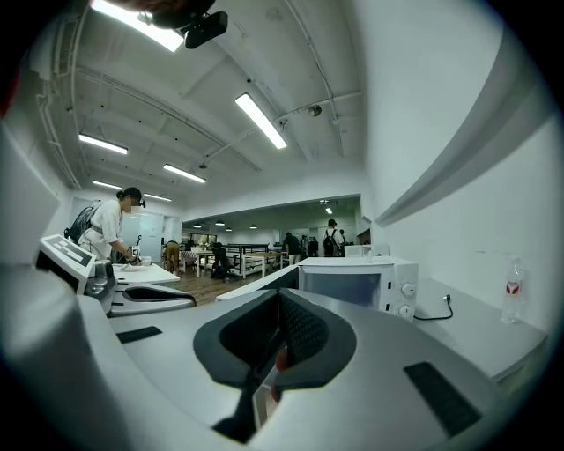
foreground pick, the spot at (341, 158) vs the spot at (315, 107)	the spot at (315, 107)
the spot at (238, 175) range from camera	4.39 meters
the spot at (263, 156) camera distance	3.31 meters
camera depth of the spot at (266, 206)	3.68 meters
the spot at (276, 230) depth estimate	5.00 meters
